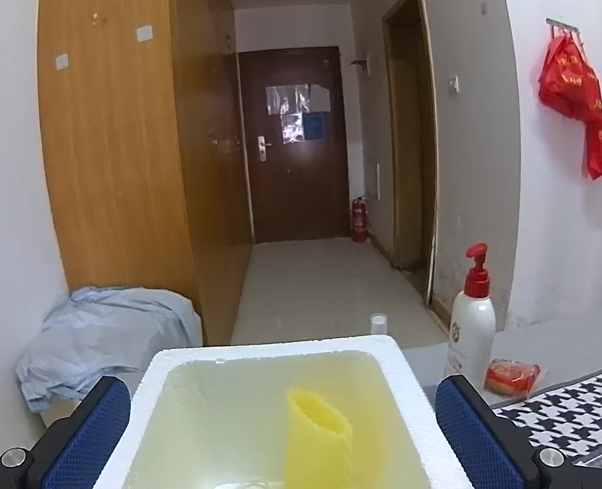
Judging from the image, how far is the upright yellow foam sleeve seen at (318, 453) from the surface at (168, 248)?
Just about 1.24 metres.

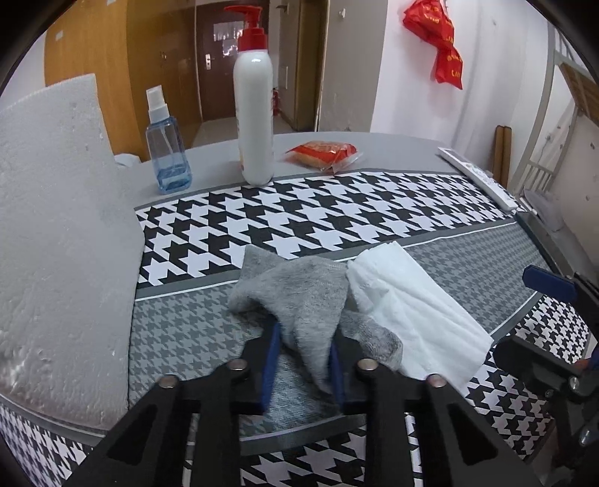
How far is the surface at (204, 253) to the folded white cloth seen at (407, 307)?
I get 0.16 metres.

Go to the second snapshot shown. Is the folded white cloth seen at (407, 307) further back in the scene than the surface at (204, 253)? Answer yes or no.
no

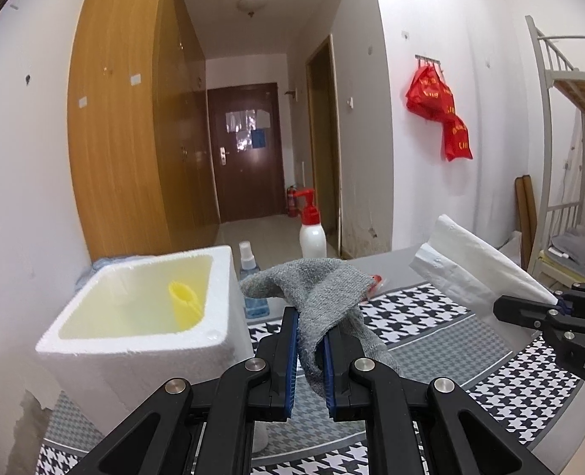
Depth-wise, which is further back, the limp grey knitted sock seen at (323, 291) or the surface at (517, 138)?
It's the surface at (517, 138).

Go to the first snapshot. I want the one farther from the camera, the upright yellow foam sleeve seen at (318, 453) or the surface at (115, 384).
The upright yellow foam sleeve seen at (318, 453) is deeper.

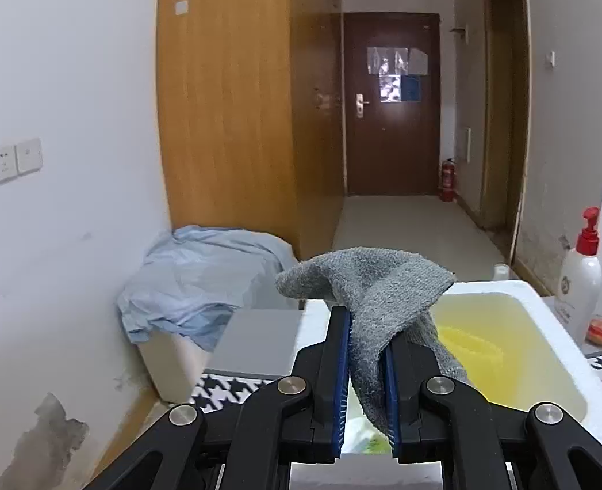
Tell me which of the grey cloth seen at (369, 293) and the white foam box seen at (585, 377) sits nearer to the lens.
Going with the grey cloth.

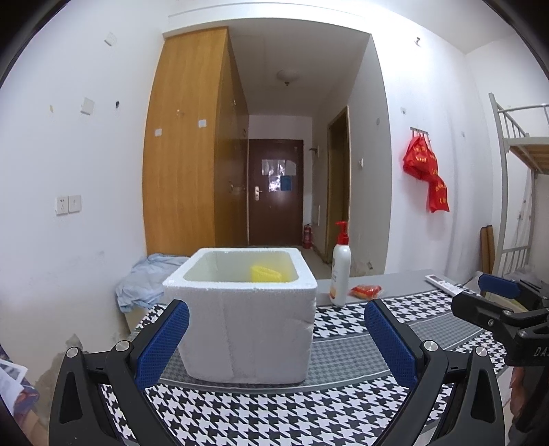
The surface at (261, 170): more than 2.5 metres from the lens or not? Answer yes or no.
yes

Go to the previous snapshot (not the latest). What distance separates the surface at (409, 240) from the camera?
Roughly 2.61 metres from the viewpoint.

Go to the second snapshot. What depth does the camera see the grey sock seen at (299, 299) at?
The camera is 0.12 metres from the grey sock seen at (299, 299).

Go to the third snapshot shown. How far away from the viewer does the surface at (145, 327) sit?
Close to 0.29 metres.

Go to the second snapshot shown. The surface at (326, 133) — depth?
Somewhere near 0.36 metres.

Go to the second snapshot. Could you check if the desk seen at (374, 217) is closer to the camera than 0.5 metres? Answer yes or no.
yes

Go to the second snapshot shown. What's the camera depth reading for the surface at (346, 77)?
The depth is 1.15 metres.

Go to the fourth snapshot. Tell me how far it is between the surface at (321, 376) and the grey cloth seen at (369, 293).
About 0.04 metres.

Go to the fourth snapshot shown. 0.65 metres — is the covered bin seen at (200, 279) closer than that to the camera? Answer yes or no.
no

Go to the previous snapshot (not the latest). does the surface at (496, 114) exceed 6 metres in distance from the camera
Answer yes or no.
no

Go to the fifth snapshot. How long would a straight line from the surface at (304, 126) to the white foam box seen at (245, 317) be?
My estimate is 4.13 metres.

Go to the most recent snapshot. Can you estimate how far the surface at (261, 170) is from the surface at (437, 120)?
Somewhere around 3.08 metres.

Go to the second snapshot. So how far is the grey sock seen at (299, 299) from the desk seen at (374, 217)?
Around 0.14 metres, point to point.

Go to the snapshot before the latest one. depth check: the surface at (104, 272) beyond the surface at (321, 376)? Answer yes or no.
yes

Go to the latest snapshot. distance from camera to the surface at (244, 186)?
It's about 3.53 metres away.

